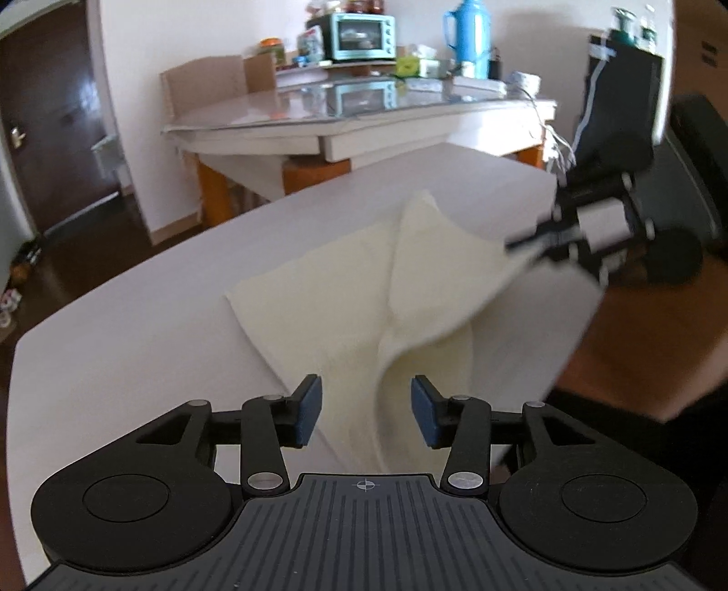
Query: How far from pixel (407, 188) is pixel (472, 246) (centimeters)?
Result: 16.6
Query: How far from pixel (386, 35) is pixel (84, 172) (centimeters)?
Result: 270.3
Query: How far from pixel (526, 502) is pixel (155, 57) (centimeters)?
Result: 195.1
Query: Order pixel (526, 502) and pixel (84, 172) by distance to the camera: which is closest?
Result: pixel (526, 502)
